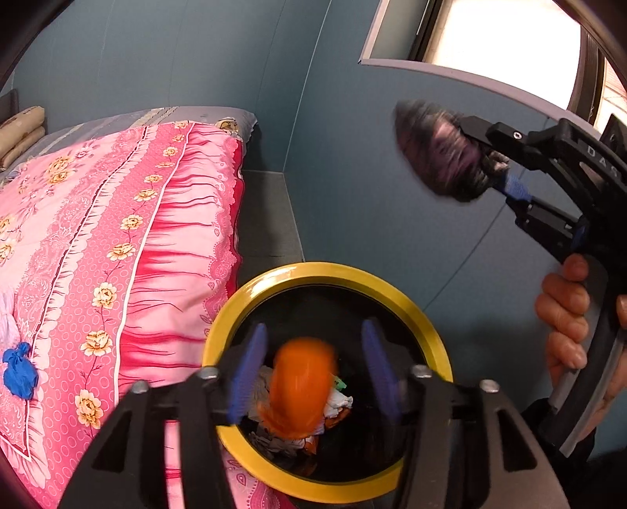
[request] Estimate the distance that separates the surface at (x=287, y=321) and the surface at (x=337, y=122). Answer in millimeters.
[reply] Approx. 776 mm
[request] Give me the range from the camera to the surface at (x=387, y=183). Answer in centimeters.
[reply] Approx. 52.0 cm
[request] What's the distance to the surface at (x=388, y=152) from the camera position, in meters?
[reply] Approx. 0.508 m
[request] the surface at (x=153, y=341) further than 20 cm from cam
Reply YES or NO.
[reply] YES
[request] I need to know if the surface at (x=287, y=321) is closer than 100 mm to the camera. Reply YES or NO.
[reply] NO
